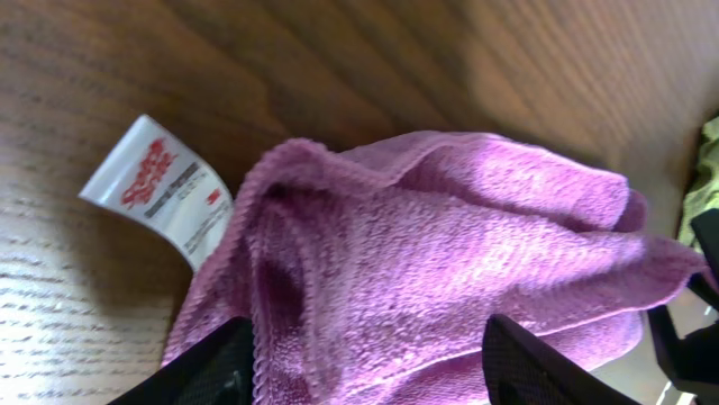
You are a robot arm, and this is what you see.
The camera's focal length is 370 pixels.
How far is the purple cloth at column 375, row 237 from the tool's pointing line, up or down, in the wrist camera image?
Up by 1.1 centimeters.

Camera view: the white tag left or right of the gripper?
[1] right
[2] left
2

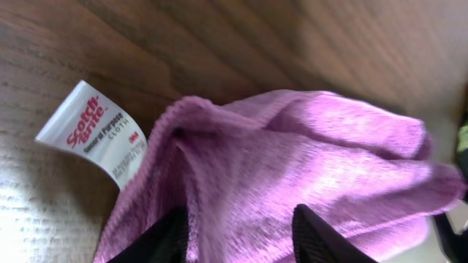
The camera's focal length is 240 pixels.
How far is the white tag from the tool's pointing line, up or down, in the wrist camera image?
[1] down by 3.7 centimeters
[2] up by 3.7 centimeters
2

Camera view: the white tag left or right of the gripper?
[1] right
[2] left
2

